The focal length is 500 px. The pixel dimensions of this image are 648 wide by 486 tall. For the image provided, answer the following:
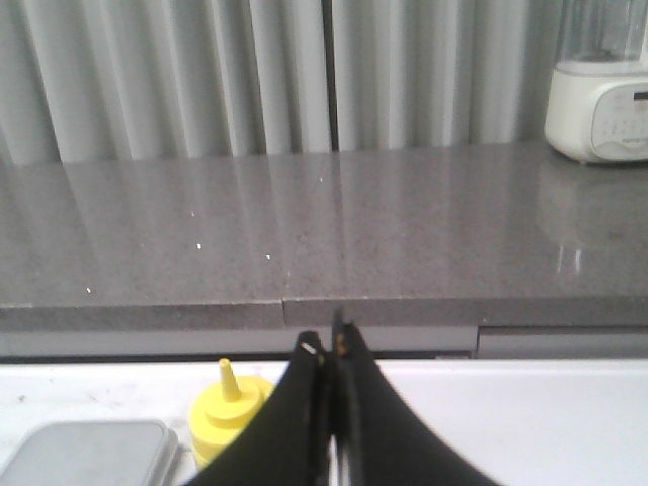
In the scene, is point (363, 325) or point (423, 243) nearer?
point (363, 325)

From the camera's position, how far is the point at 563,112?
920 mm

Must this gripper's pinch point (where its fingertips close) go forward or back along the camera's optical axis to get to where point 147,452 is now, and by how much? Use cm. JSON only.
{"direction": "forward", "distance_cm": 34.5}

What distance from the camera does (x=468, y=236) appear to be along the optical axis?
687mm

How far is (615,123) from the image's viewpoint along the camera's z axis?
847mm

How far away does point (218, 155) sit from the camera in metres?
1.199

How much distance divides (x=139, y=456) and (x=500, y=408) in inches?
14.23

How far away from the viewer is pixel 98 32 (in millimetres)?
1087

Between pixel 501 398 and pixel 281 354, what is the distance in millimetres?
257

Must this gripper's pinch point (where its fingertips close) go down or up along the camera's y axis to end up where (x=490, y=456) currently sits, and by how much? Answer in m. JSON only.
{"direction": "down", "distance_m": 0.180}

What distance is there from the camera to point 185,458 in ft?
1.633

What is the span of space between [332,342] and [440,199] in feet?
2.425

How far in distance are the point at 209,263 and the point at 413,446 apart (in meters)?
0.620

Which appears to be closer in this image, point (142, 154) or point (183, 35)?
point (183, 35)

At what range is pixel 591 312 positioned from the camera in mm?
546

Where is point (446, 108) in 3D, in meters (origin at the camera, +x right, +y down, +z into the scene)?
(0.271, -0.266, 1.085)

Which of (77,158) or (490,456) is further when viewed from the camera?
(77,158)

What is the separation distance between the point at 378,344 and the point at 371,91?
0.676 m

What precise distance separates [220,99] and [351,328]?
1114 mm

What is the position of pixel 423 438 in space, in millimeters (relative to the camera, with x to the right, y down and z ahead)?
(15, 29, 71)

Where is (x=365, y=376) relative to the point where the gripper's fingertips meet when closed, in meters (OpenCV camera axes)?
(0.005, -0.006, -0.027)

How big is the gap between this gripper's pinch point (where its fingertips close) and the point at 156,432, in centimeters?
43.2

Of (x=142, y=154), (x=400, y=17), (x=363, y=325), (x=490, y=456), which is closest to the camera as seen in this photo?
(x=490, y=456)

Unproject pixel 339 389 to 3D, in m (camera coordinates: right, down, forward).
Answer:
(0.003, 0.029, 0.091)

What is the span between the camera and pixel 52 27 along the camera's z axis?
1.071m

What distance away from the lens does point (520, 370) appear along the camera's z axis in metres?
0.579

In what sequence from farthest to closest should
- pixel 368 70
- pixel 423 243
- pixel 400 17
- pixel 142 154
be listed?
pixel 142 154 > pixel 368 70 > pixel 400 17 > pixel 423 243
